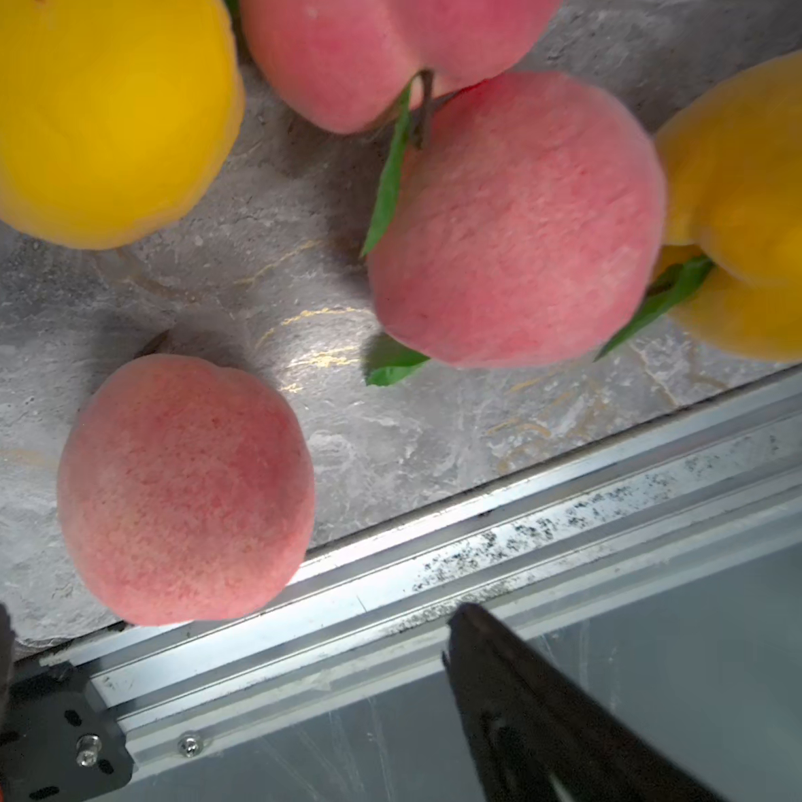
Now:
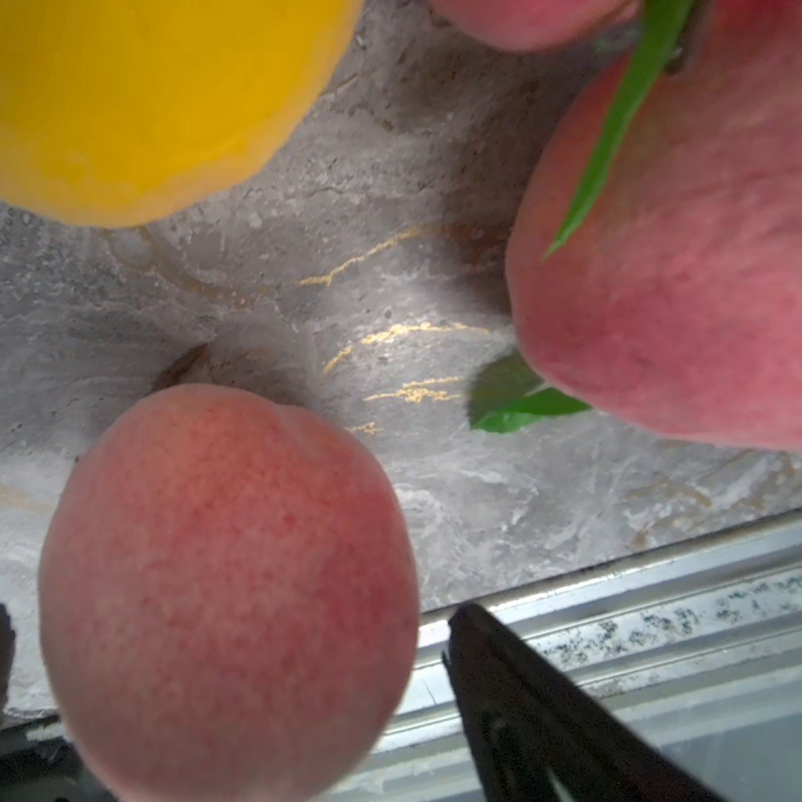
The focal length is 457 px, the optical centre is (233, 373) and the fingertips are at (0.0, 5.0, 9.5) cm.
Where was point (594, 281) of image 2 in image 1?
[395, 270]
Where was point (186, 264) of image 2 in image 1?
[151, 273]
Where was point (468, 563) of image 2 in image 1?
[378, 491]
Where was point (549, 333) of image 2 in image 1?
[384, 305]
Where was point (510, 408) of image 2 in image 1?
[387, 364]
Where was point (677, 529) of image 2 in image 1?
[529, 455]
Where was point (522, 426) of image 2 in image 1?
[401, 379]
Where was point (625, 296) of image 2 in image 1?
[409, 277]
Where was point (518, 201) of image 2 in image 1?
[369, 221]
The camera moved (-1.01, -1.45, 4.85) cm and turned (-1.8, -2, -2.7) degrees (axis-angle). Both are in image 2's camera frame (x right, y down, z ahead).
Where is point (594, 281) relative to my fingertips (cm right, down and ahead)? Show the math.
Same point in image 1: (395, 270)
Lens distortion: small
With the camera's turn undone = (395, 270) rotated by (1.8, 2, 2.7) degrees = (420, 262)
Shift in x = 420 − 594 = -174 px
Pixels from centre = 420 − 233 = 187 px
Depth = (focal length × move right − pixels from centre × move ahead) ÷ shift = (457 × (-1.01) − 187 × 4.85) ÷ (-174) = (-461.57 − 906.95) ÷ (-174) = -1368.52 ÷ (-174) = 7.9 cm
Right of the camera = (x − centre x) × depth ÷ focal length = (594 − 233) × 7.9 ÷ 457 = 6.2 cm
Down from the camera = (y − centre y) × depth ÷ focal length = (281 − 373) × 7.9 ÷ 457 = -1.6 cm
From the fingertips = (right, down, depth) − fingertips = (6.2, -1.6, 7.9) − (0.0, 5.0, 9.5) = (6.2, -6.6, -1.6) cm
Would the fingertips close on that exact spot? no
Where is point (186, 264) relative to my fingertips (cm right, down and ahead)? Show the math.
Same point in image 1: (151, 273)
Lens distortion: small
With the camera's turn undone = (151, 273) rotated by (1.8, 2, 2.7) degrees = (172, 255)
Shift in x = 172 − 186 = -14 px
Pixels from centre = 172 − 233 = -61 px
Depth = (focal length × move right − pixels from centre × move ahead) ÷ shift = (457 × (-1.01) − (-61) × 4.85) ÷ (-14) = (-461.57 − (-295.85)) ÷ (-14) = -165.72 ÷ (-14) = 11.8 cm
Right of the camera = (x − centre x) × depth ÷ focal length = (186 − 233) × 11.8 ÷ 457 = -1.2 cm
Down from the camera = (y − centre y) × depth ÷ focal length = (264 − 373) × 11.8 ÷ 457 = -2.8 cm
From the fingertips = (right, down, depth) − fingertips = (-1.2, -2.8, 11.8) − (0.0, 5.0, 9.5) = (-1.2, -7.8, 2.3) cm
Would the fingertips close on that exact spot? no
